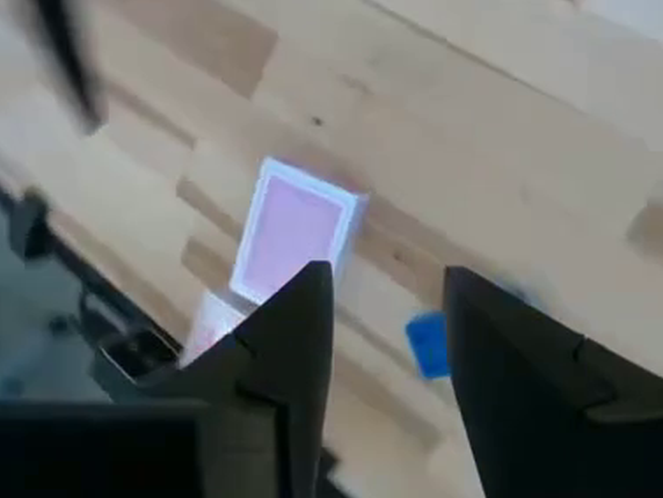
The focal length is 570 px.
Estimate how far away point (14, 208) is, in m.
0.482
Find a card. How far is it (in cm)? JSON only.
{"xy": [294, 227], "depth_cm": 34.2}
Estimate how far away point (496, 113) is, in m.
0.302
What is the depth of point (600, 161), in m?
0.282
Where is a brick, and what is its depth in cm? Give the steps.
Position in the image: (426, 344)
Edges: (424, 312), (429, 379)
Apparent span = √((429 - 424)² + (379 - 312)²) = 67 px
True span ≈ 3.6 cm
Depth = focal length × true span / apparent span = 570 × 3.6 / 67 = 30.6 cm
